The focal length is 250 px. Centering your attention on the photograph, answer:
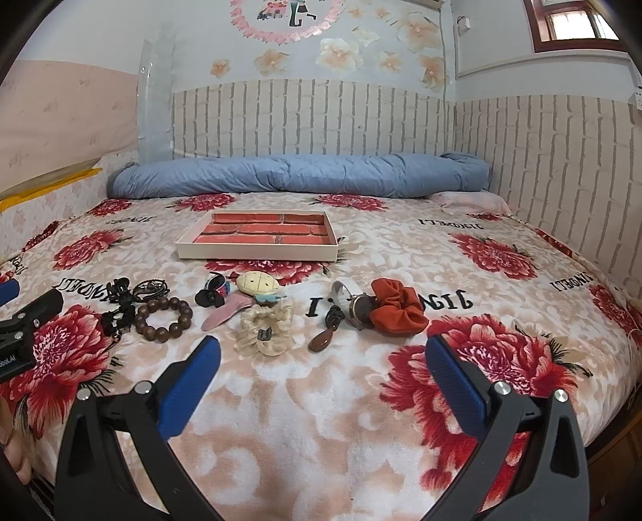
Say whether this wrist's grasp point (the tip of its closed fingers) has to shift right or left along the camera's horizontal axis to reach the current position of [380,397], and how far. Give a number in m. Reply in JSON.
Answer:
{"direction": "right", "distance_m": 0.054}

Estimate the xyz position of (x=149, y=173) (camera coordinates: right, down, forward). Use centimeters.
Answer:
(-86.0, -44.6, 95.1)

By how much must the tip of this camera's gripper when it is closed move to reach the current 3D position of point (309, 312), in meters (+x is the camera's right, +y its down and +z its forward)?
(-0.018, 0.033, 0.210)

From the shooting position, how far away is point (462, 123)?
119.4cm

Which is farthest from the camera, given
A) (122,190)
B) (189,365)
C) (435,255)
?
(122,190)

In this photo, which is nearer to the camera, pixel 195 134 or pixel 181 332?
pixel 181 332

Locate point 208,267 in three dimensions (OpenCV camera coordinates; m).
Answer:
(-0.214, 0.010, 0.434)

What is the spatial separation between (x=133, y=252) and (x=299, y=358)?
49.5 centimetres

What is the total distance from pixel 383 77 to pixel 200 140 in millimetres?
1182

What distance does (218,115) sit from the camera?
1.200 metres

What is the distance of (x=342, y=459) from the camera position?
0.147 meters

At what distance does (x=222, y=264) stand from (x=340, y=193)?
0.725 metres

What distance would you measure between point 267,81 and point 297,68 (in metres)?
0.196

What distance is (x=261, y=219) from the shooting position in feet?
2.182

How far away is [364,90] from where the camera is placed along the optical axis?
1.196m

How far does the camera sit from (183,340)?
268 mm

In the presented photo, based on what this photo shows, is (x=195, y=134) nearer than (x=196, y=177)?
No

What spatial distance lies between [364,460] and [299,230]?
53.5 cm

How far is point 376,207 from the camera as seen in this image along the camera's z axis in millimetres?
875

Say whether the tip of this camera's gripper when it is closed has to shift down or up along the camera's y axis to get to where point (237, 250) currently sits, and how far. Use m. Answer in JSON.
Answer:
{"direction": "up", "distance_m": 0.060}

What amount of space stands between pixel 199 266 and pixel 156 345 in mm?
211

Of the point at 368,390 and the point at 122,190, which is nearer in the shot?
the point at 368,390

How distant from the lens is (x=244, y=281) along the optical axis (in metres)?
0.337

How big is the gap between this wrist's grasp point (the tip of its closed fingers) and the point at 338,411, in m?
0.116

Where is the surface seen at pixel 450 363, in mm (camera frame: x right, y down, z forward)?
(52, 41, 85)

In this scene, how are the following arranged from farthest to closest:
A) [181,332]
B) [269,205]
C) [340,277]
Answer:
[269,205] > [340,277] > [181,332]

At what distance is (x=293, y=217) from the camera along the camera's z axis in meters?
0.674
